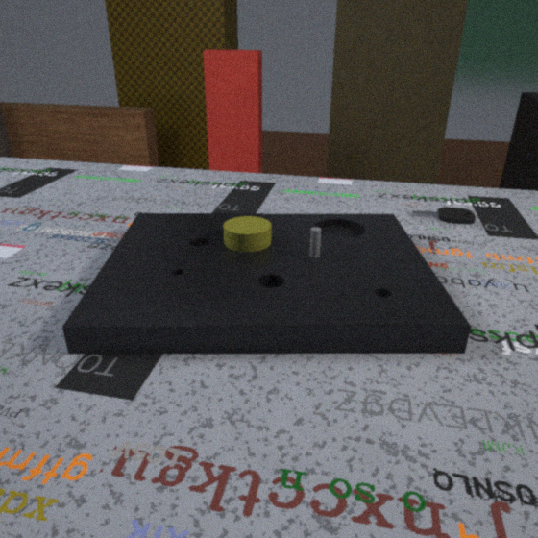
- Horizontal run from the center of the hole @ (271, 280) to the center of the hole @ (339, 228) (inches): 3
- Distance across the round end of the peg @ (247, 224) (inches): 1
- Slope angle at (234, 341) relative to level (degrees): 90
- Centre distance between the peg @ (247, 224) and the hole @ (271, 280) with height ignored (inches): 2
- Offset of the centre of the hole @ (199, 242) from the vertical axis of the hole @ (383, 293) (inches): 4
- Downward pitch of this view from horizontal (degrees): 27
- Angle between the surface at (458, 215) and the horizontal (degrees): 2
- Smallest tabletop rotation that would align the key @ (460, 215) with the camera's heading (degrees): 80
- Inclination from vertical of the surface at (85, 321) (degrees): 87
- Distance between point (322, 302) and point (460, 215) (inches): 7
